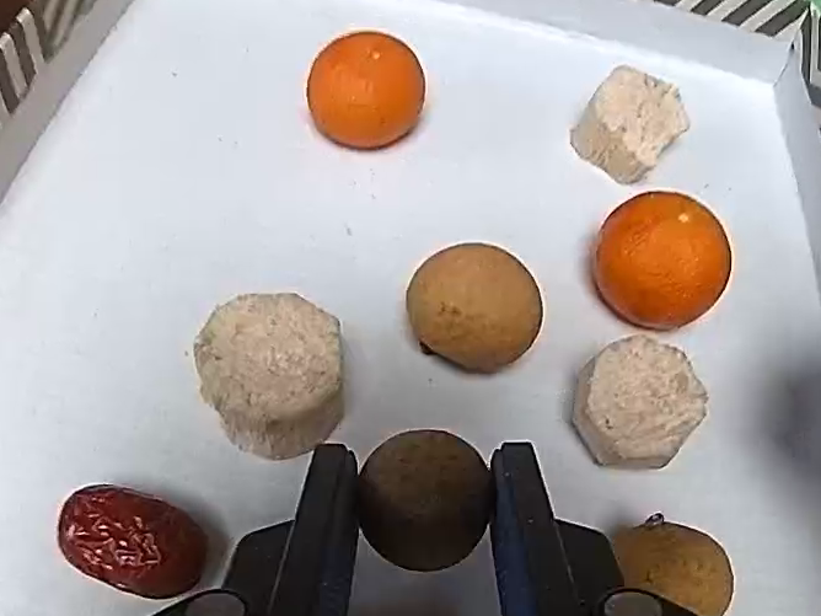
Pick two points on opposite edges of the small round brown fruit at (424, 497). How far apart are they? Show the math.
True size ≈ 2.2 cm
Endpoints: (424, 430), (424, 571)
Size in pixels = 571 - 430 = 141 px
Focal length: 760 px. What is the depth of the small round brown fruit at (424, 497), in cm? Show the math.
Depth = focal length × true size / size in pixels = 760 × 2.2 / 141 = 11.9 cm
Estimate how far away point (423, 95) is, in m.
0.19
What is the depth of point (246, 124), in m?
0.20
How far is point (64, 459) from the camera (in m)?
0.14
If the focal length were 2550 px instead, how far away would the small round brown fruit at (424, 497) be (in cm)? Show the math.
Depth = focal length × true size / size in pixels = 2550 × 2.2 / 141 = 39.8 cm
